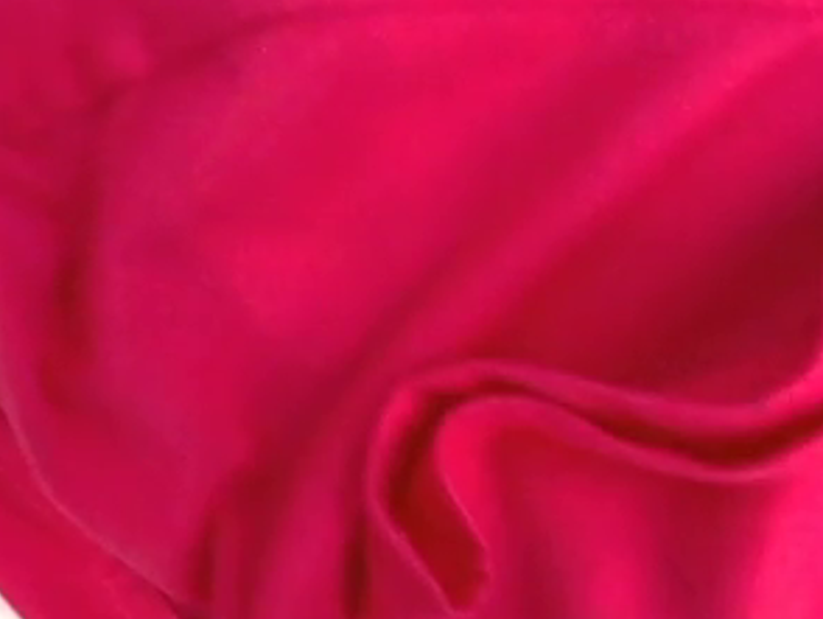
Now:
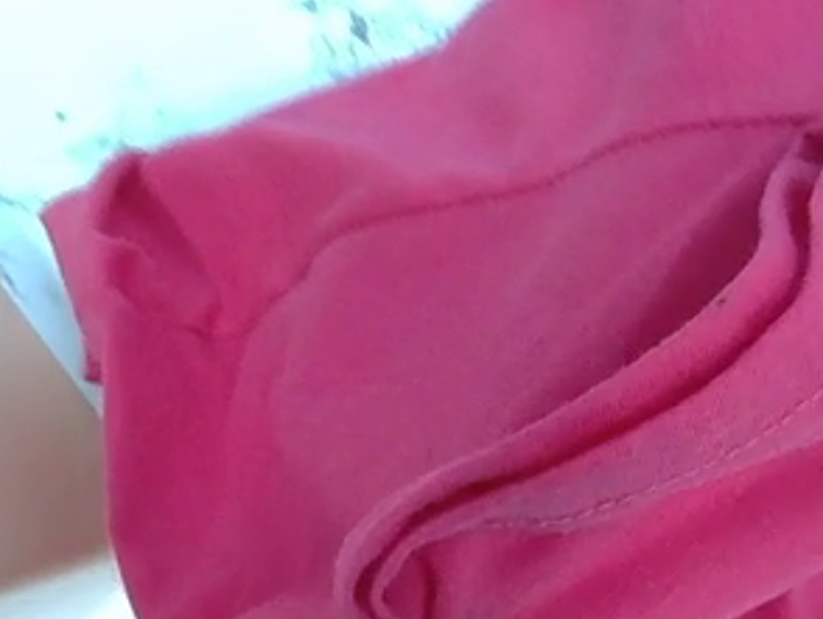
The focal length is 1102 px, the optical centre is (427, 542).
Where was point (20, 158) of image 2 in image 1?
out of view
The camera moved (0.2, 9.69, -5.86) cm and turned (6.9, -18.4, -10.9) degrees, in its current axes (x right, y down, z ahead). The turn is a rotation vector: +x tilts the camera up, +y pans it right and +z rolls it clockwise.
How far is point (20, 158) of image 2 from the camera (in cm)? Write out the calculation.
Match in image 1: out of view, so can't triangulate
Depth by eye ~ 30.5 cm
